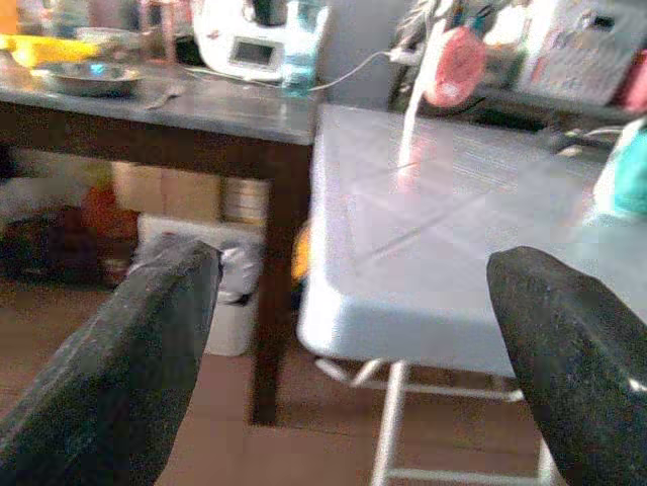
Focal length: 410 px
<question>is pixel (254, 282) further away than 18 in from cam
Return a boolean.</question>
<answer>true</answer>
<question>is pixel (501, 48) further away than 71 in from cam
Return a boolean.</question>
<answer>false</answer>
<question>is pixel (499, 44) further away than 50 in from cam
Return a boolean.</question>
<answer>false</answer>
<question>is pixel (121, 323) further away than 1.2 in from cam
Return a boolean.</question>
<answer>true</answer>
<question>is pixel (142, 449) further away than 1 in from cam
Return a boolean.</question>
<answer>true</answer>
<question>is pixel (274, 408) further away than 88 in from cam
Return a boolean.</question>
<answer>false</answer>
